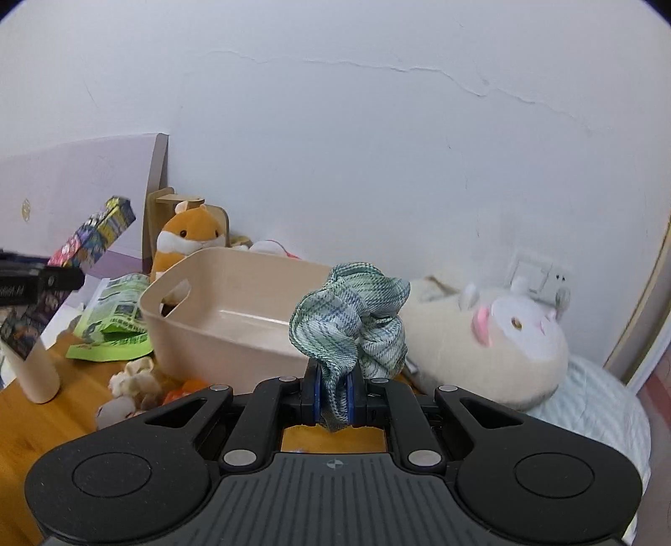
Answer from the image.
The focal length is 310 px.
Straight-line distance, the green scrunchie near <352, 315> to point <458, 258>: 49.8 cm.
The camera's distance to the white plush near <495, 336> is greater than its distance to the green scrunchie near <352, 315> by 20.5 cm.
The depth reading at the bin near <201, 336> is 29.2 cm.
